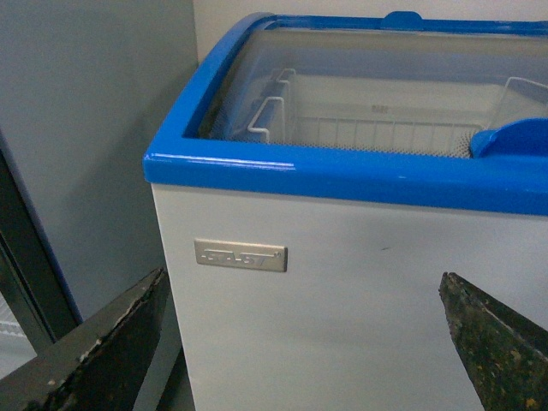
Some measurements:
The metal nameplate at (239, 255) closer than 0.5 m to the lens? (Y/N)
Y.
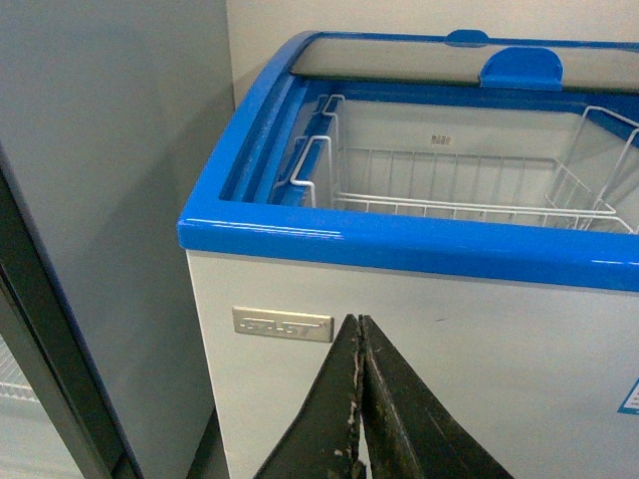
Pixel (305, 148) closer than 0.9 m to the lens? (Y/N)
Y.
